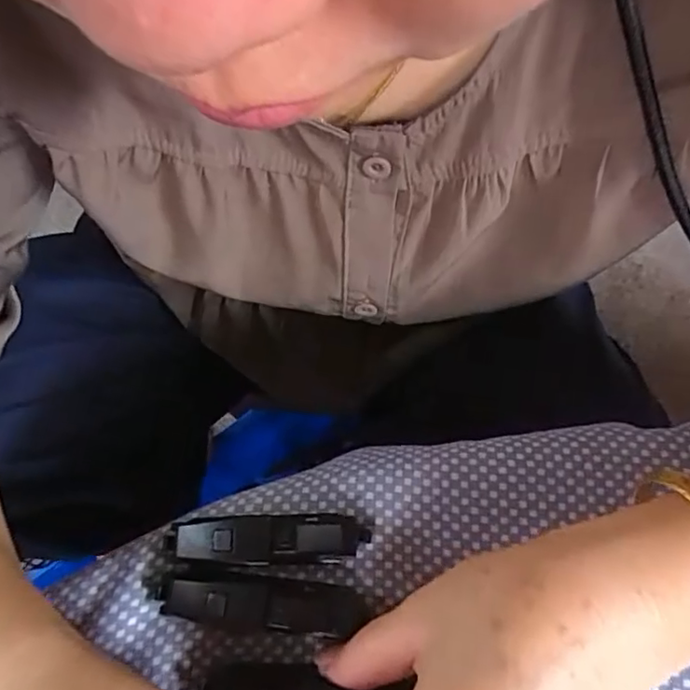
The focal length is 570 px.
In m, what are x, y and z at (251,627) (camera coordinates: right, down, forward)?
(-0.037, 0.111, 0.222)

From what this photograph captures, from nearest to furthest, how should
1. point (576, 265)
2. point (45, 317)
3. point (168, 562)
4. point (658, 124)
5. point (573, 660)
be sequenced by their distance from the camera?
point (573, 660) < point (658, 124) < point (168, 562) < point (576, 265) < point (45, 317)

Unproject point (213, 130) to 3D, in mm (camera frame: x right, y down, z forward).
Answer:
(-56, -91, 241)

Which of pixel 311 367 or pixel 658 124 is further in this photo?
pixel 311 367

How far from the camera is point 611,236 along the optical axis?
10.00 inches

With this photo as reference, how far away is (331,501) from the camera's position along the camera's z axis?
239 mm

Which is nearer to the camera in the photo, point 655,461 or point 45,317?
point 655,461

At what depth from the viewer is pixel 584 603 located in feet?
0.522

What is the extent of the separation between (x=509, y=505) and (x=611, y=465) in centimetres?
4.6

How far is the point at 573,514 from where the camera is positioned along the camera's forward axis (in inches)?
9.11

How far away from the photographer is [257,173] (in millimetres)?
260

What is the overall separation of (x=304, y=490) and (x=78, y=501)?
199mm

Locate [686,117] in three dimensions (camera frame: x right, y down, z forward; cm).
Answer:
(12.1, -8.0, 20.0)

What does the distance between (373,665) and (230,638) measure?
0.064 meters

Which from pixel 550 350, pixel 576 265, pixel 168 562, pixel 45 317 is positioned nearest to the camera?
pixel 168 562

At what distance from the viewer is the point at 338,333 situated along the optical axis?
1.352ft

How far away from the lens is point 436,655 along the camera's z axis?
16.9 centimetres

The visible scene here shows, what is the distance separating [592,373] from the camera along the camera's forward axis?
1.246ft

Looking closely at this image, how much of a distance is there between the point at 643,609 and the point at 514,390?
0.820 ft

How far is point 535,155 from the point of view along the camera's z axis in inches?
9.54

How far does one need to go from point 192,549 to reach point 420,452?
0.103 meters

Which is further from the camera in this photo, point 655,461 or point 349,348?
point 349,348

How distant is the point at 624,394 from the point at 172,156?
0.308 m
